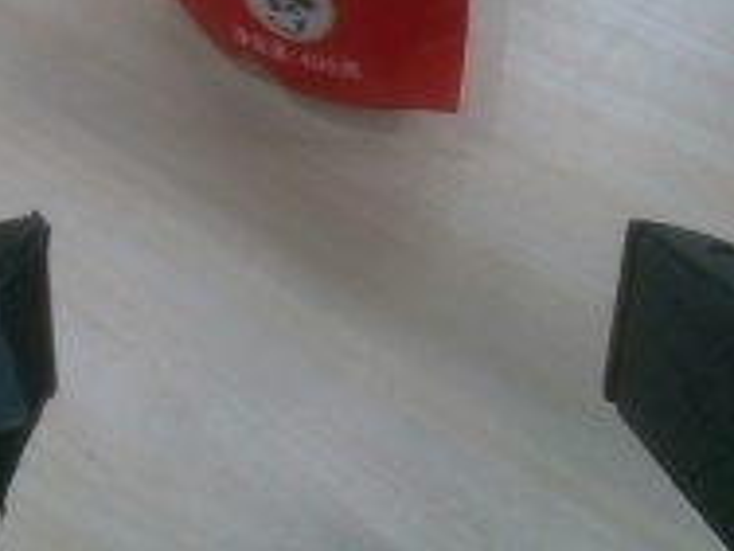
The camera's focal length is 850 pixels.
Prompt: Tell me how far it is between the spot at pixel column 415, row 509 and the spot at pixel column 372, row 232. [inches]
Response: about 2.4 in

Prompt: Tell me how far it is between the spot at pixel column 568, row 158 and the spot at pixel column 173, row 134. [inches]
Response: about 3.6 in

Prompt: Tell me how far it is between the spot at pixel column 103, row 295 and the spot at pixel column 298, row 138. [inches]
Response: about 2.4 in

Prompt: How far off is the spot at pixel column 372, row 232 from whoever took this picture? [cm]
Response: about 18.4 cm

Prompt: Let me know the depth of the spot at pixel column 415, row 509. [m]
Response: about 0.151 m

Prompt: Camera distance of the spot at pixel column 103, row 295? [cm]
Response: about 17.0 cm

